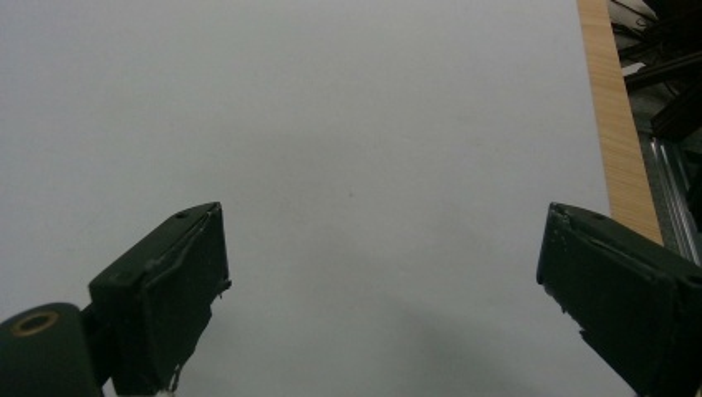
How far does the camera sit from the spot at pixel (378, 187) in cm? 16.0
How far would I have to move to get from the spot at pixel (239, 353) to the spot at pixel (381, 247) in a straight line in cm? 6.5
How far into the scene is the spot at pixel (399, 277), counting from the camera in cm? 14.0
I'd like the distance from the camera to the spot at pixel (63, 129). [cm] 16.0
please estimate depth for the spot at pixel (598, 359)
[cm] 13.1
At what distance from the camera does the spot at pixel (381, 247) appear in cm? 14.6
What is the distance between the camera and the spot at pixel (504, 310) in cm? 13.8
